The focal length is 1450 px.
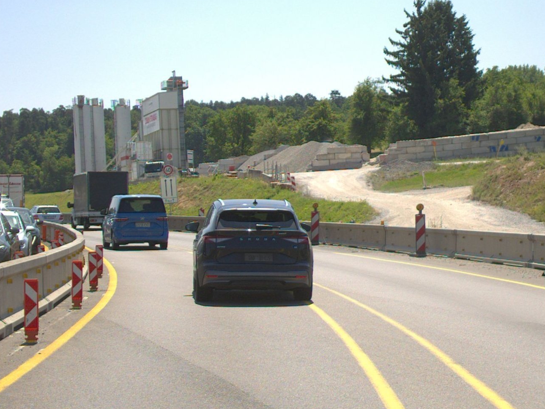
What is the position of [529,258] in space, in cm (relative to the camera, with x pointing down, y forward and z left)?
(127, 3413, -607)

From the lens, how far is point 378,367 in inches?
532

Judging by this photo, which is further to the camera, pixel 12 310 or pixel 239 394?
pixel 12 310

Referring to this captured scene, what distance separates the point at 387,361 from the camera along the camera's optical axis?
13933mm

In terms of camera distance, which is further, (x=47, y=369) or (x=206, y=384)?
(x=47, y=369)

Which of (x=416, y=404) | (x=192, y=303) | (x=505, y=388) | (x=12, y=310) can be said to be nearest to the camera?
(x=416, y=404)

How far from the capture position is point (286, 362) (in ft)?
45.5

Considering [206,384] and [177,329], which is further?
[177,329]

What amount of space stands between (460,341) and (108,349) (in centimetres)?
383

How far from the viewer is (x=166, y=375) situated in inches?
510

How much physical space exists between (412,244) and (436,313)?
76.4 ft

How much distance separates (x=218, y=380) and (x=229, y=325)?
558 cm

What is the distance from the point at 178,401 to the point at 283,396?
2.87ft

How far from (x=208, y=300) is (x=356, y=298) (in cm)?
252

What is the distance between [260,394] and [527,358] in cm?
384

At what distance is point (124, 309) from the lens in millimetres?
20847

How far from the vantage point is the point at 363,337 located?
16.5m

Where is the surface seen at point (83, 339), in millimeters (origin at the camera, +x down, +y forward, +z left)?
(1504, 16295, 2113)

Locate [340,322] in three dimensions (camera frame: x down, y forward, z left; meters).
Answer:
(1.50, 18.49, -0.87)

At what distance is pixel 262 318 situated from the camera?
19.3 m

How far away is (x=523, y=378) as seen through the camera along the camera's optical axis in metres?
12.7

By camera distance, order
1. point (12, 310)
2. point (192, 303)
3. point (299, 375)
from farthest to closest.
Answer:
point (192, 303) > point (12, 310) > point (299, 375)

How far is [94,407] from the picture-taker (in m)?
11.1
